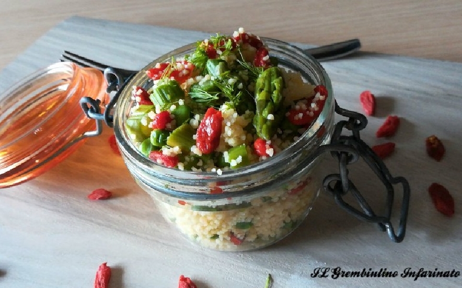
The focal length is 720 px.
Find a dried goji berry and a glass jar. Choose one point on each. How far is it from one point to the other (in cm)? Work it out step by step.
Dried goji berry: pixel (209, 131), depth ≈ 29.0 cm
Glass jar: pixel (242, 189), depth ≈ 29.5 cm
Gap across the image ≈ 2.7 cm
Depth gap = 29.5 - 29.0 = 0.5 cm
Distance = √(gap across the image² + depth gap²) = √(2.7² + 0.5²) = 2.7 cm
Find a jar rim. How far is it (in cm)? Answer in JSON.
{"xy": [227, 173], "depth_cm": 28.8}
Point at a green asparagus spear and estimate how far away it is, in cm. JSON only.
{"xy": [268, 102], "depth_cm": 29.6}
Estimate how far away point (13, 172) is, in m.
0.369
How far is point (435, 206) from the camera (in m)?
0.335
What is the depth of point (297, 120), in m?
0.301
